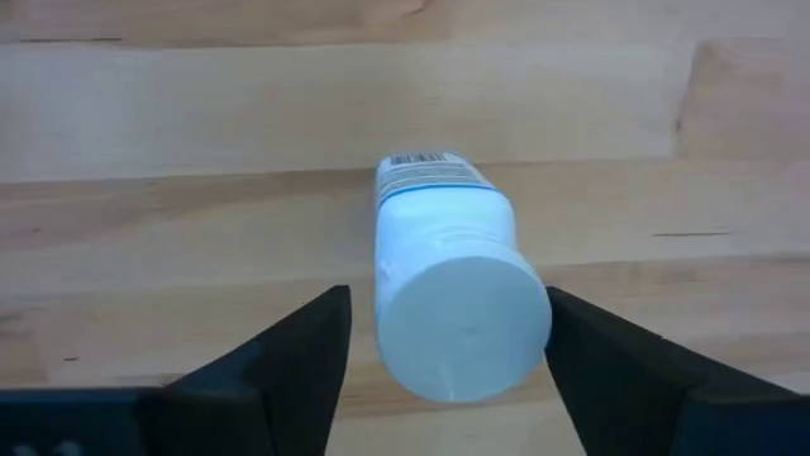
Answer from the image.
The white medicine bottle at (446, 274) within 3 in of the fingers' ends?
Yep
